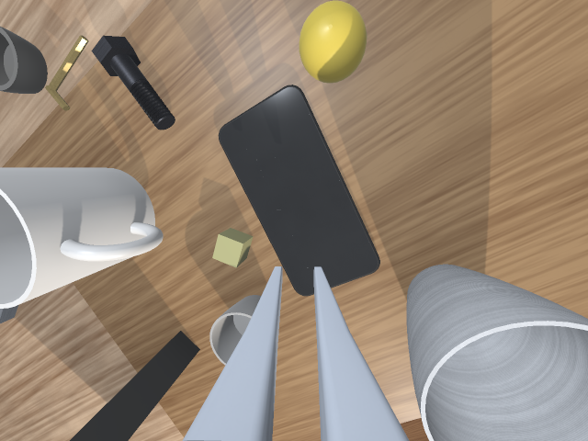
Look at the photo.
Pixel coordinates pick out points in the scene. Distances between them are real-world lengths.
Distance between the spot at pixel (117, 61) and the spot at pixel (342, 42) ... 16.0 cm
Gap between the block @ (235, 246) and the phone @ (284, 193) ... 1.4 cm
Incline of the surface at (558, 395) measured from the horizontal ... 81 deg
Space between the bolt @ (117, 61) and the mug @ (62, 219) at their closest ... 5.5 cm
